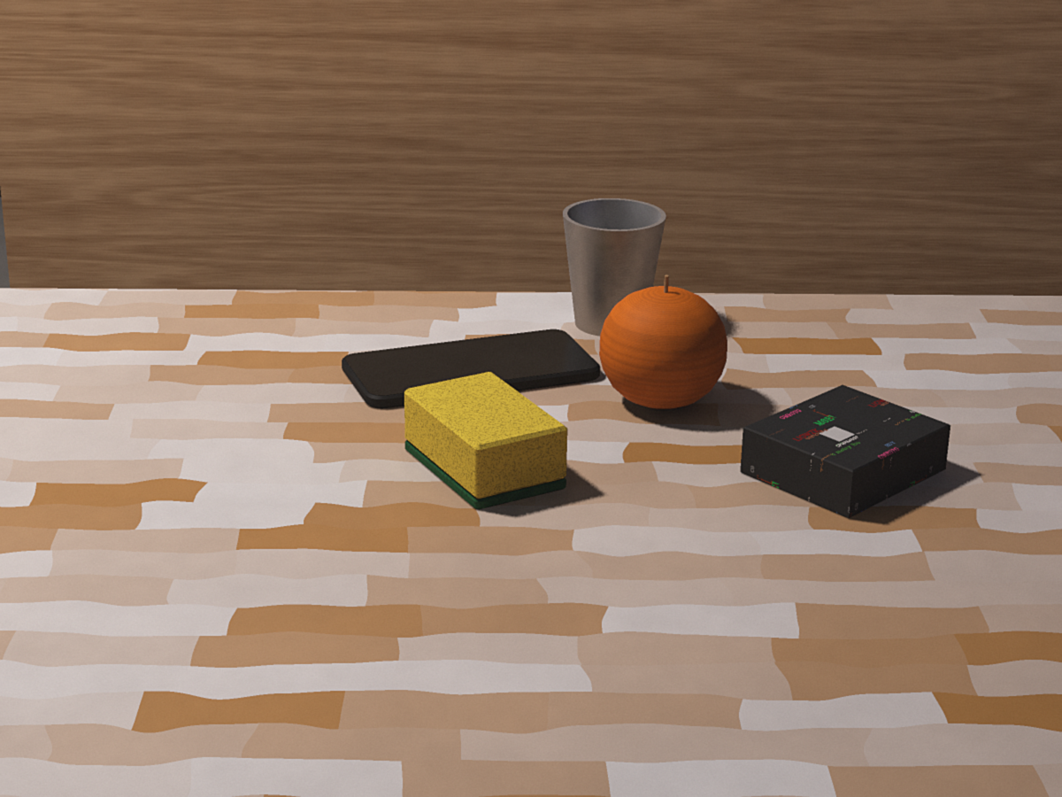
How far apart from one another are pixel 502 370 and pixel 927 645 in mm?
365

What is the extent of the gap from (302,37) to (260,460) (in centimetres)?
58.2

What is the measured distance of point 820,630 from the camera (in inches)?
36.74

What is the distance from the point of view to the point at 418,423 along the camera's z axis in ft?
3.56

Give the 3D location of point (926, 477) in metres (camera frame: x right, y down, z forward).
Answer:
(0.218, 0.044, 1.083)

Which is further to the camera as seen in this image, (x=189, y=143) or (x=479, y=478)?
(x=189, y=143)

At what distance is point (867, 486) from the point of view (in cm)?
104.3

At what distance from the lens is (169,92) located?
1590 millimetres

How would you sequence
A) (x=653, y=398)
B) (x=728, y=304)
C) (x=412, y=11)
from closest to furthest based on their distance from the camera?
1. (x=653, y=398)
2. (x=728, y=304)
3. (x=412, y=11)

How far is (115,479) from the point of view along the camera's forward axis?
42.05 inches

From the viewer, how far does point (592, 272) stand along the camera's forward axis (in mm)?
1248

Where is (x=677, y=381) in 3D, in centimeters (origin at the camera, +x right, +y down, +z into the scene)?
(8.4, -1.0, 113.1)

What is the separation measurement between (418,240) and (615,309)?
0.52 metres

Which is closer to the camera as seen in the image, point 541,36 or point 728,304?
point 728,304

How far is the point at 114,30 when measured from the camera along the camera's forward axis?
1.57 m

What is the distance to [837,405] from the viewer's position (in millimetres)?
1106

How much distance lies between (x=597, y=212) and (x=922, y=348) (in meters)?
0.23
